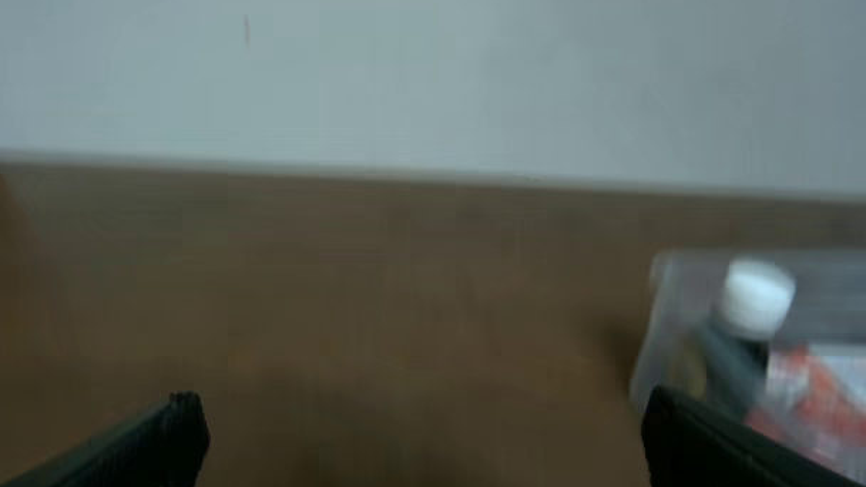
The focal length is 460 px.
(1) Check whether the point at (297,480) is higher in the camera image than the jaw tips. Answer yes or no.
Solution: No
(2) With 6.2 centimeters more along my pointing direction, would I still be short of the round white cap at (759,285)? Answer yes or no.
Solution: Yes
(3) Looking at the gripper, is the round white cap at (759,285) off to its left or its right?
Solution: Right
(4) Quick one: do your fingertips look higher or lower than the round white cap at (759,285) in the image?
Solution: Lower
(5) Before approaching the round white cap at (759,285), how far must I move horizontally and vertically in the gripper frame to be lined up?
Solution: Right: 17.4 centimeters, then down: 4.5 centimeters
